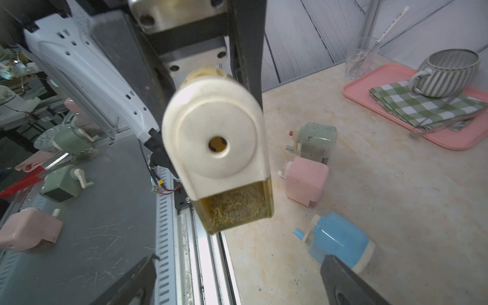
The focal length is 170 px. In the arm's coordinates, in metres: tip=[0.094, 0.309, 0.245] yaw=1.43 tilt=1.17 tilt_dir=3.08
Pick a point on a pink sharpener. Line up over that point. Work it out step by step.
Pink sharpener: at (304, 173)
Where the gripper would land: (268, 297)
Offset right in the image ≈ 0.081 m
Offset up in the image ≈ 0.159 m
Image right, in the arm's axes = (cos(yaw), sin(yaw)) = (cos(1.43), sin(1.43)) = (0.140, 0.990)
Image up, in the arm's axes = (-sin(yaw), cos(yaw)) = (-0.990, 0.140)
Move = offset right * image right + offset up * image up = 0.081 * (0.140, 0.990) + 0.159 * (-0.990, 0.140) = (-0.146, 0.102) m
Target = tip + move = (0.094, 0.309) + (-0.146, 0.102) = (-0.052, 0.411) m
Length of the move = sqrt((-0.146)^2 + 0.102^2) = 0.178 m
Lined up already (within 0.02 m)? 0.178 >= 0.02, so no
